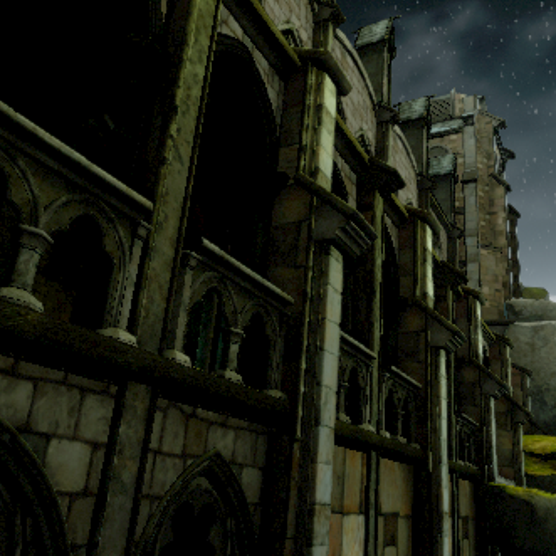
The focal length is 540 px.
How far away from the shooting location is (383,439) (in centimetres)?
984

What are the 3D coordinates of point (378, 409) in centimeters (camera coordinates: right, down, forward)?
(172, 233, 1013)

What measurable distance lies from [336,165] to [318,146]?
6.94 feet

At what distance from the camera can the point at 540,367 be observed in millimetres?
30059

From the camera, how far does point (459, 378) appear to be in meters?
17.9

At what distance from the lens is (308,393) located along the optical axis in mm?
6922

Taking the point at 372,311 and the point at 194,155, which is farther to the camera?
the point at 372,311

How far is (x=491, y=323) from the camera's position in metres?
32.5

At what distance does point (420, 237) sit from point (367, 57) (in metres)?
13.2

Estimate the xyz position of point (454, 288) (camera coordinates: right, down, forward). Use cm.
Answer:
(486, 26, 1632)

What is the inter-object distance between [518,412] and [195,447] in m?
19.9

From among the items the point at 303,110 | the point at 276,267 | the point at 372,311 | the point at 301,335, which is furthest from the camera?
the point at 372,311

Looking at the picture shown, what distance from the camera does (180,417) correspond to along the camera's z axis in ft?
17.1

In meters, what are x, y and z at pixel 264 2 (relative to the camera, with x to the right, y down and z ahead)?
(-0.41, -7.57, 14.61)

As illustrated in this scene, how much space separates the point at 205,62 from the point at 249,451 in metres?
4.49

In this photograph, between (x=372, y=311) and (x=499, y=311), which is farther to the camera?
(x=499, y=311)

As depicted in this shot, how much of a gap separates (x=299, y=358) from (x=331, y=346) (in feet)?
1.85

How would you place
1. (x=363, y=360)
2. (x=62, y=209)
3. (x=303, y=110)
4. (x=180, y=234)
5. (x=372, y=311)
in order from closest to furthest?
1. (x=62, y=209)
2. (x=180, y=234)
3. (x=303, y=110)
4. (x=363, y=360)
5. (x=372, y=311)

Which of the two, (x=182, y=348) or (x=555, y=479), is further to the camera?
(x=555, y=479)

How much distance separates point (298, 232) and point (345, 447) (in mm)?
3501

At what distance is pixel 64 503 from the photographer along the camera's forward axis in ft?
12.9

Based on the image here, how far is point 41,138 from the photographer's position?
3.72m

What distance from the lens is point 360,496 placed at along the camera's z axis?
9131 millimetres
